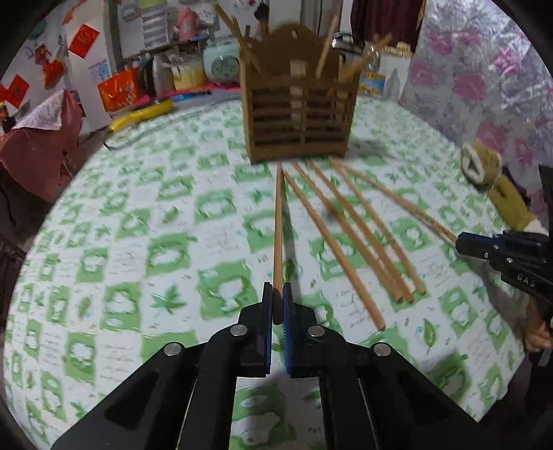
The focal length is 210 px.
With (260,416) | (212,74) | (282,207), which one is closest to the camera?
(260,416)

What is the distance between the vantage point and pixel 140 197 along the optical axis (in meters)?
0.219

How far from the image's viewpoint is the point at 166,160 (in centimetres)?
27.6

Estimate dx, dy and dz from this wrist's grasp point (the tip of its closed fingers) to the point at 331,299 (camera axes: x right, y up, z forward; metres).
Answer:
(0.040, -0.012, 0.017)

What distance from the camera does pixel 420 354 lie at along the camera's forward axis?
112 millimetres

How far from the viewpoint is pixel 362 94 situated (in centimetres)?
63.1

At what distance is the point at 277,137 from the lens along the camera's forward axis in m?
0.245

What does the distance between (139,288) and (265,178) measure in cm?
18.0

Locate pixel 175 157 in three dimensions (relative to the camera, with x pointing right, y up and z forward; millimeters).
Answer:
(-156, 119, 281)

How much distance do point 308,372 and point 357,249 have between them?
13.5cm

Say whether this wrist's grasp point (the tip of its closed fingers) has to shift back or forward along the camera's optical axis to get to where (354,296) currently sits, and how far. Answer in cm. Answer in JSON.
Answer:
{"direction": "forward", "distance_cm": 1.9}

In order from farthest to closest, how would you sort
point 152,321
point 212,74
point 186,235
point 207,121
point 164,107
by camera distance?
point 212,74 > point 164,107 > point 207,121 > point 186,235 > point 152,321

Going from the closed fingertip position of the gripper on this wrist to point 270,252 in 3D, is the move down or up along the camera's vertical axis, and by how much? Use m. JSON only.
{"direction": "up", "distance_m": 0.021}

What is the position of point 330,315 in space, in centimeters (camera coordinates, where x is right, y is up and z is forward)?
(3.7, -5.6, 13.9)

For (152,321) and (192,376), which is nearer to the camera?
(192,376)

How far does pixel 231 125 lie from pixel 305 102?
19.4cm

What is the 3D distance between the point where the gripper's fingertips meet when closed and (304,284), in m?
0.033

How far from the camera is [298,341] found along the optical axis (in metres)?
0.071

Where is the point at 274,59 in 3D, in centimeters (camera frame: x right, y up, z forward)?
(-0.4, 23.2, 21.0)

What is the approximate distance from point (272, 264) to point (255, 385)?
9.2 centimetres

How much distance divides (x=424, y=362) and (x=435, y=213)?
18.8 centimetres

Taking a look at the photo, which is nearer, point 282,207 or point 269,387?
point 269,387

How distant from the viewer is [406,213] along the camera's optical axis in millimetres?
213

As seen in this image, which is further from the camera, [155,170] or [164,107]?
[164,107]

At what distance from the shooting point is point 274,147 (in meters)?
0.254

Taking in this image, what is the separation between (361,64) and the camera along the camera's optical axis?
0.601 feet

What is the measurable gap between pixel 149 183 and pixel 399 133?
0.499m
